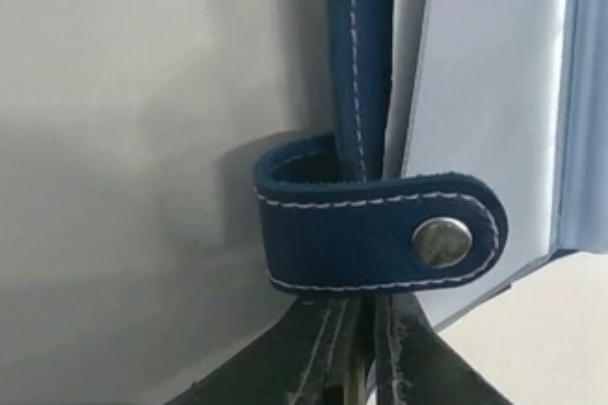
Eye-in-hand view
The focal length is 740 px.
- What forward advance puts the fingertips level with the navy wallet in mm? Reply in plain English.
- Looking down the gripper's axis, the fingertips are behind the navy wallet by 42 mm.
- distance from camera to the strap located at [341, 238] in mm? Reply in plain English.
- In camera coordinates, the strap located at [341, 238] has a depth of 120 mm.
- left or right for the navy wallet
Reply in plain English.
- The navy wallet lies to the gripper's right.
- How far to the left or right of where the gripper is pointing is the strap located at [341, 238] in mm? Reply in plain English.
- Lining my fingers up with the strap located at [341, 238] takes a sideways move of 3 mm to the left.
